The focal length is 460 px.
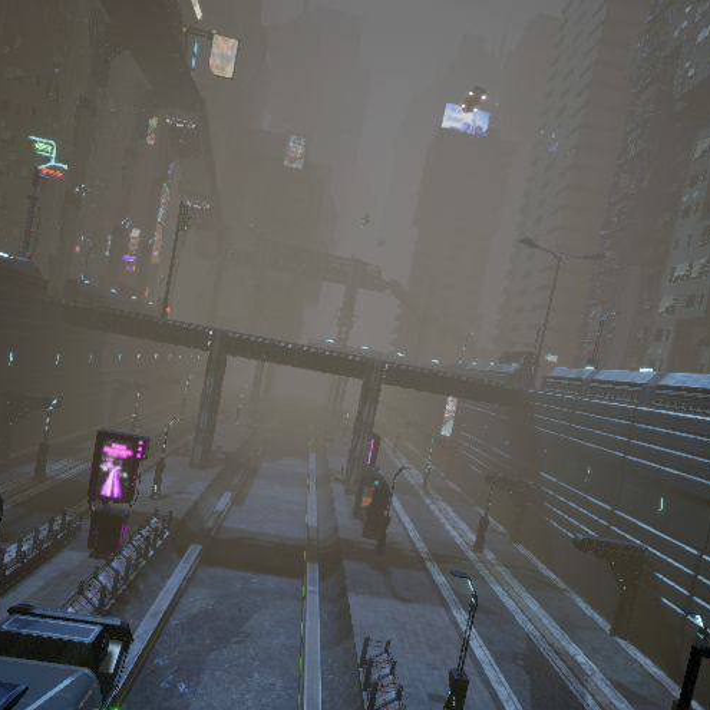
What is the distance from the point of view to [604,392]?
30119 mm

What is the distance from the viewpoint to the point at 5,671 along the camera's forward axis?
863 cm

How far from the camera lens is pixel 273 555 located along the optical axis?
27034mm

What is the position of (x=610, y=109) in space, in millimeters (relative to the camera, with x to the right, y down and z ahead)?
(37939, -36119, 73093)

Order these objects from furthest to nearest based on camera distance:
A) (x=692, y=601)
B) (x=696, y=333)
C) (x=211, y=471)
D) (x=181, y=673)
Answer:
(x=696, y=333)
(x=211, y=471)
(x=692, y=601)
(x=181, y=673)

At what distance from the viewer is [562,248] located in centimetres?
7285

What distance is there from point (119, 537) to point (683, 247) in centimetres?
5261

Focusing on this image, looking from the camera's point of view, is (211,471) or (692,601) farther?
(211,471)

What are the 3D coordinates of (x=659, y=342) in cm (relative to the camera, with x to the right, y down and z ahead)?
(2944, -98, 4587)

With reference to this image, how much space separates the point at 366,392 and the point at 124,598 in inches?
968

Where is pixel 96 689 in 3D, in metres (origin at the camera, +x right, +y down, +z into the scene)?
(-5.26, 6.83, 8.65)

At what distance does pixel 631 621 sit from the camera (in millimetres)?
23204

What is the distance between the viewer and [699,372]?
42.4 metres

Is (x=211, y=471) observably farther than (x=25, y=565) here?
Yes

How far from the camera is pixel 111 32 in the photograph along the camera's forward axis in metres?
44.5

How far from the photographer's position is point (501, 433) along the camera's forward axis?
141 feet

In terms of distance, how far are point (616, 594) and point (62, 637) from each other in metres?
26.8

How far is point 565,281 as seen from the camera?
71419mm

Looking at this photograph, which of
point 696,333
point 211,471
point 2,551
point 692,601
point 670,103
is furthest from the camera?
point 670,103

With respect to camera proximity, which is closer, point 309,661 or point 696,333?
point 309,661

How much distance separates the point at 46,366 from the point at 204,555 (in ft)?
73.2

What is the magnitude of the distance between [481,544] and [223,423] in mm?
40344

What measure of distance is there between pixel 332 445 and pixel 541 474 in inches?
1262
